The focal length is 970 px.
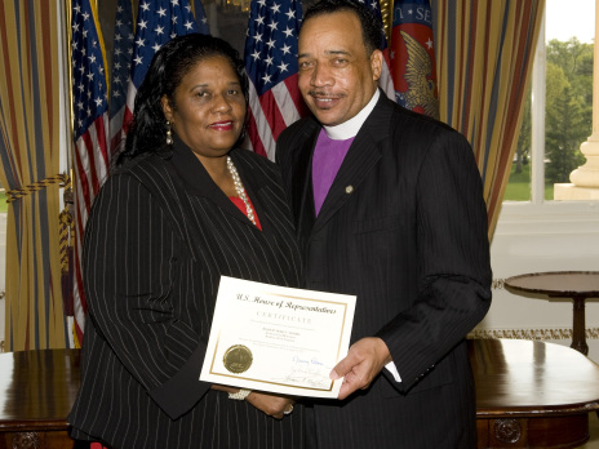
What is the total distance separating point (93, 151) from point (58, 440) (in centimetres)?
255

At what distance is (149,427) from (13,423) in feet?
2.90

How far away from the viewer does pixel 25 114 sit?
17.7ft

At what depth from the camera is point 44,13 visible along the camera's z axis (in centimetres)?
537

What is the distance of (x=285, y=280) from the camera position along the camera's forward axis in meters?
2.05

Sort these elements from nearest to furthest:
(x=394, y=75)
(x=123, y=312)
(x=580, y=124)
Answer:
(x=123, y=312) < (x=394, y=75) < (x=580, y=124)

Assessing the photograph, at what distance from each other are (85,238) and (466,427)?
3.06 feet

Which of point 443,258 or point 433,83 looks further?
point 433,83

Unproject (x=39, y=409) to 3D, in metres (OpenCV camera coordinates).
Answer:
(-0.77, 0.54, 2.82)

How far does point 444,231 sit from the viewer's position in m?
2.00

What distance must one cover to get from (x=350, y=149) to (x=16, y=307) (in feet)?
12.5

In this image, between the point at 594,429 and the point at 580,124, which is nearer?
the point at 594,429

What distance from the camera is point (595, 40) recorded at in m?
6.08

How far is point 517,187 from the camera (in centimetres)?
603

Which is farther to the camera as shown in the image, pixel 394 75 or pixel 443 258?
pixel 394 75

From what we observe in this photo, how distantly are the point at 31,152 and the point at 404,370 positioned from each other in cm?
392

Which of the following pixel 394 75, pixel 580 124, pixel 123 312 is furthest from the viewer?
pixel 580 124

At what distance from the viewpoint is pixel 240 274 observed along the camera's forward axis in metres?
1.98

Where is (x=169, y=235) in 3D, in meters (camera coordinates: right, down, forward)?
(-0.26, 0.02, 1.95)

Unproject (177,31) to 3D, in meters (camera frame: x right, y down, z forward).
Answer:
(-0.61, -0.97, 4.90)

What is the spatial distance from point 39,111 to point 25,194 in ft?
1.54

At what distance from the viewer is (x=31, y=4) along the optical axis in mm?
5362

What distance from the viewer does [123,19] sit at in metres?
5.39
